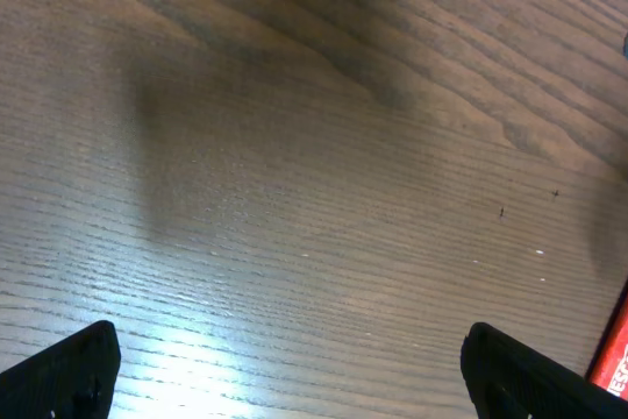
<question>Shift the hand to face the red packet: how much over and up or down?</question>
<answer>I'd say 0.220 meters right and 0.123 meters down.</answer>
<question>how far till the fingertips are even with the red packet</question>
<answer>0.107 meters.</answer>
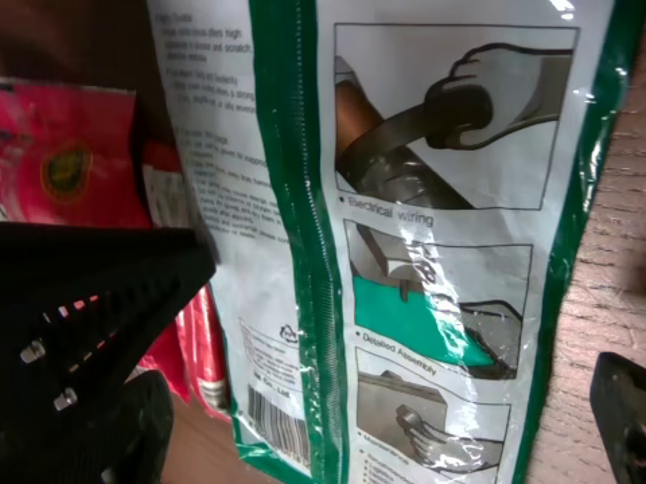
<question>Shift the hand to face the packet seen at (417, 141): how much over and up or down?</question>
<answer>I'd say 0.012 meters right and 0.048 meters up.</answer>
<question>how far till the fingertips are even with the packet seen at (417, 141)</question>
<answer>0.039 meters.</answer>
